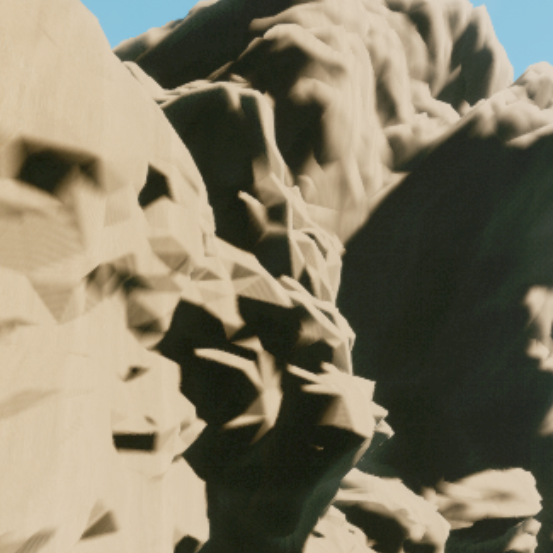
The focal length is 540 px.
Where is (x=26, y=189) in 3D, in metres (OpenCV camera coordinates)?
(-2.98, -1.00, 6.64)

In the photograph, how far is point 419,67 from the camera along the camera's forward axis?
30.0 metres

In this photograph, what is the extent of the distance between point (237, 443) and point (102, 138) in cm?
748

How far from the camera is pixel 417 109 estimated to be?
96.8 ft

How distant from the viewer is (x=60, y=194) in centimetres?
732

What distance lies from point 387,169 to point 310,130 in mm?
5696

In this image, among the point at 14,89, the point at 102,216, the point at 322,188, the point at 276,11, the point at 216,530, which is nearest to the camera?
the point at 14,89

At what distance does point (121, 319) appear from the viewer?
34.1ft

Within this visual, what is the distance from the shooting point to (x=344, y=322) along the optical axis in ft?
51.0

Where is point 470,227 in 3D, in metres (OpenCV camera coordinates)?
(9.77, -2.33, 28.00)

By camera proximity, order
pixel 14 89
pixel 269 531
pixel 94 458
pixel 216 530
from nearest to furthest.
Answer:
1. pixel 14 89
2. pixel 94 458
3. pixel 216 530
4. pixel 269 531

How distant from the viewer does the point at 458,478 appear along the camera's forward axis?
27002mm

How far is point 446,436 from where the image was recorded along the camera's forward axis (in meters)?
27.8

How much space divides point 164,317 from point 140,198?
97.0 inches

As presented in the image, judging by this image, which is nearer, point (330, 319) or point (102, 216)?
point (102, 216)

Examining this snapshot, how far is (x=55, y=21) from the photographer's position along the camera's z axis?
7973 millimetres

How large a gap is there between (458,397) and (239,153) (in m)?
21.1

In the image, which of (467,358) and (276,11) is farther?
(467,358)

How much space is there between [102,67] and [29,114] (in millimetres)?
2865

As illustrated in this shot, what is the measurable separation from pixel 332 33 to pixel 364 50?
2943 mm

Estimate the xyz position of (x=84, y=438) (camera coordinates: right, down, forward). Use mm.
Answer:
(-2776, 2355, 7613)

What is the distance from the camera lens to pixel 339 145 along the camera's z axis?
23.1m

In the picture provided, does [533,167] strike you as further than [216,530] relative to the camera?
Yes
